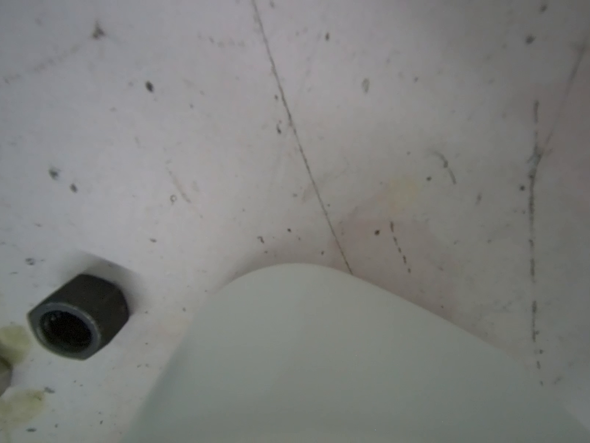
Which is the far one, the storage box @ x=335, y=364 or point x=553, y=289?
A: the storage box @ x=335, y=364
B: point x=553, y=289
B: point x=553, y=289
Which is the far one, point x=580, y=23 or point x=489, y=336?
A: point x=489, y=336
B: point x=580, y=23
A: point x=489, y=336
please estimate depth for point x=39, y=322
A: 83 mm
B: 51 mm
A: 83 mm
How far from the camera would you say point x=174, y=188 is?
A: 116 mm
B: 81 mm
B: 81 mm
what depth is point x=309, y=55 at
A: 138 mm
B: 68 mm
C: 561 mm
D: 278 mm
B: 68 mm
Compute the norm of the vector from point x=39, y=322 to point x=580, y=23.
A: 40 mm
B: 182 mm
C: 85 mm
B: 182 mm
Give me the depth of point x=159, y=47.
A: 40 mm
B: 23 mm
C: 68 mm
C: 68 mm
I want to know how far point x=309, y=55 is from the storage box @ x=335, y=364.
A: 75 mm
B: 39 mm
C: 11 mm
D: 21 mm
A: 75 mm
